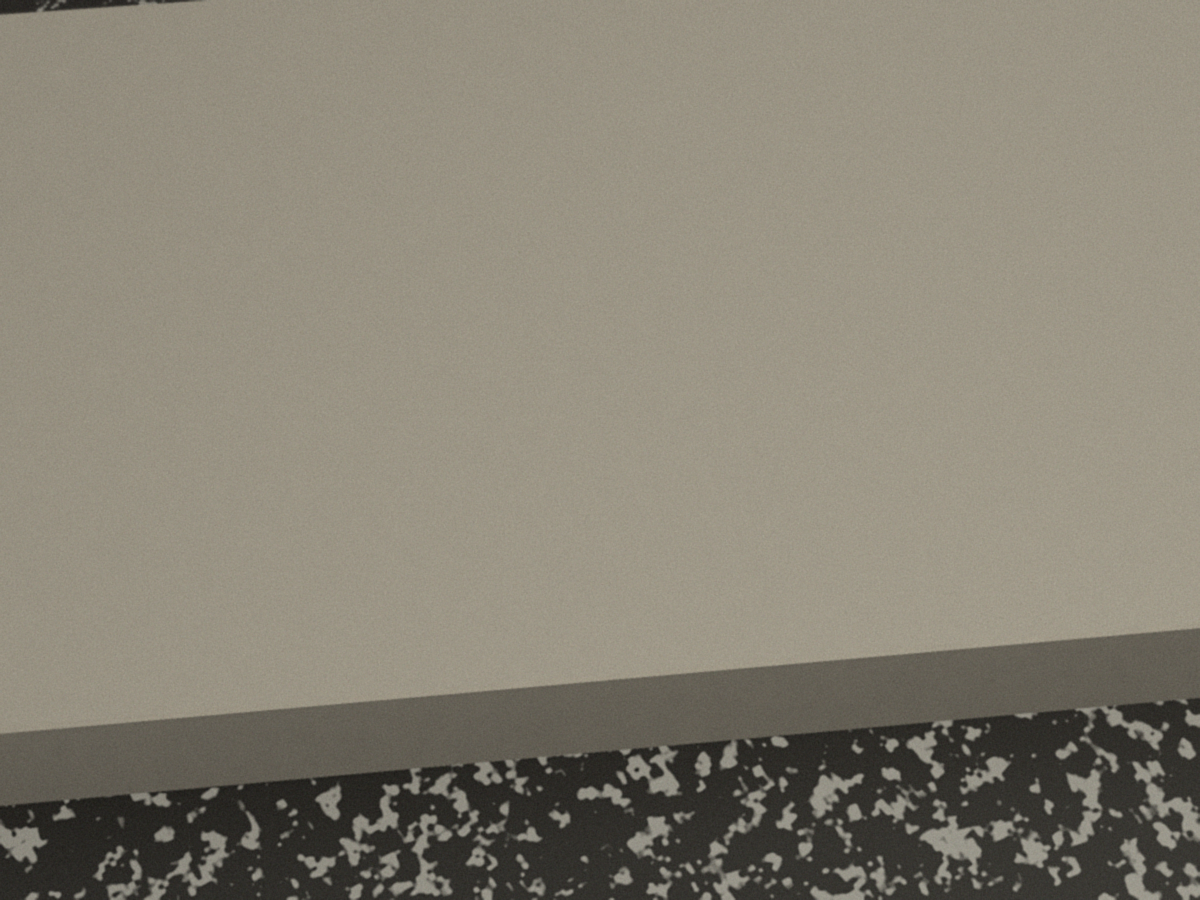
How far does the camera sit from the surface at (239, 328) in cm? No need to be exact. 37 centimeters
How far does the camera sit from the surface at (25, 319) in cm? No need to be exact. 37 centimeters
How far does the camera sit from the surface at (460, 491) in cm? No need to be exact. 36 centimeters
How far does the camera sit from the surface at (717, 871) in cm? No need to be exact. 35 centimeters
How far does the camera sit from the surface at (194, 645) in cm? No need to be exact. 34 centimeters
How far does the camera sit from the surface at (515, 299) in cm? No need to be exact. 38 centimeters
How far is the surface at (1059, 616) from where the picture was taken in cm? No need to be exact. 34 centimeters
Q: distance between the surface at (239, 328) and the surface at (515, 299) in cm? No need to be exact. 5 centimeters
